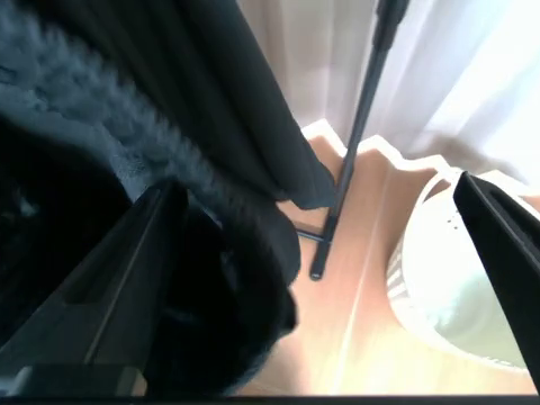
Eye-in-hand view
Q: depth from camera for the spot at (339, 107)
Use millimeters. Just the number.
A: 1111
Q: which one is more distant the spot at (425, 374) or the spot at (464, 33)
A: spot at (425, 374)
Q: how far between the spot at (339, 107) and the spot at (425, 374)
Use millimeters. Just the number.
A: 810
